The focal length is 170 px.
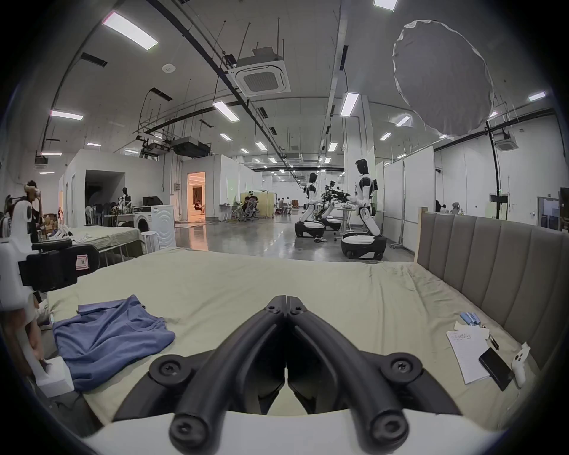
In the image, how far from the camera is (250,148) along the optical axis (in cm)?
857.7

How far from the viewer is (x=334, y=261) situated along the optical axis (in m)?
2.404

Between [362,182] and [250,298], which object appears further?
[362,182]

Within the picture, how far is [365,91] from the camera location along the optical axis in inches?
176.09

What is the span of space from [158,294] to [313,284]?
0.678 m

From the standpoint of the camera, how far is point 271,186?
28.381 ft

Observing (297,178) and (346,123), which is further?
(297,178)

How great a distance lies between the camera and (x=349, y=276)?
2.630ft

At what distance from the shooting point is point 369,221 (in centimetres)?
240.8

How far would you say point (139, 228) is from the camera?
223.5 cm

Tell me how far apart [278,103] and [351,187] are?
15.429ft

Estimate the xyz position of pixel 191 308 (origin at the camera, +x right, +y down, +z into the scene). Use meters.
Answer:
(-0.325, 0.281, 0.489)

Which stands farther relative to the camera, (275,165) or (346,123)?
(275,165)

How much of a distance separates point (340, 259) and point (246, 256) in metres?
1.726

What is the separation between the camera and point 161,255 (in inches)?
40.53

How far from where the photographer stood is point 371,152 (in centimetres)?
323.8

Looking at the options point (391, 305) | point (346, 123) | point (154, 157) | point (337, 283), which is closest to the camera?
point (391, 305)

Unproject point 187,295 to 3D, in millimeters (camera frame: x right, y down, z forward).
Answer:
(-388, 271, 571)

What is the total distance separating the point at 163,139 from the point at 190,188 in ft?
9.293

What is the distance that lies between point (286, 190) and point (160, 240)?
272.27 inches

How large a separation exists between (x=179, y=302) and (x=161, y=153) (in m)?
8.535

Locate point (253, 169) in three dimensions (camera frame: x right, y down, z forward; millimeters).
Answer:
(-1680, -3149, 8667)

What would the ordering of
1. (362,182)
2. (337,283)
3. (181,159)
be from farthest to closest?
1. (181,159)
2. (362,182)
3. (337,283)
